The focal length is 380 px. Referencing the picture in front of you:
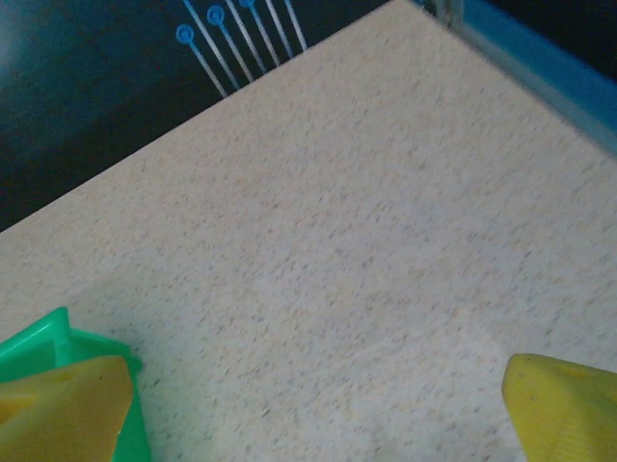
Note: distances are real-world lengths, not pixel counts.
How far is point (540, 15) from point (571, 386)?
1.313ft

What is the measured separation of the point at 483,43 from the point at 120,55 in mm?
372

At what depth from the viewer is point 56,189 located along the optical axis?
18.13 inches

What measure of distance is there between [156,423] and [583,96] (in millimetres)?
444

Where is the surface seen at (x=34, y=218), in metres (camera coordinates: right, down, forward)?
(-0.343, -0.021, 0.464)

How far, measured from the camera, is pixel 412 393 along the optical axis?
0.249 metres

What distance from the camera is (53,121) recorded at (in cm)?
39.8

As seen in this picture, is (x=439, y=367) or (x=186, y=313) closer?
(x=439, y=367)

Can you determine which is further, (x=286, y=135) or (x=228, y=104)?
(x=228, y=104)

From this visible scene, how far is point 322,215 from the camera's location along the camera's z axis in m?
0.335

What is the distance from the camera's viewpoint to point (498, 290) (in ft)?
0.858

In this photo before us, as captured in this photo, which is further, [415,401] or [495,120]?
[495,120]

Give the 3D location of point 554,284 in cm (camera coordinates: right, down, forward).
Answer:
(16.5, 3.4, 25.2)

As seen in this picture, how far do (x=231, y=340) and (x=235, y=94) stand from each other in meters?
0.296

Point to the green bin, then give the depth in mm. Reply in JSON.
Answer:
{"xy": [58, 346], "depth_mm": 257}

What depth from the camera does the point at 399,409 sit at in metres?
0.246

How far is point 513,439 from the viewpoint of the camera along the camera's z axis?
221 mm

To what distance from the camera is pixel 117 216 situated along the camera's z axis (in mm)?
418
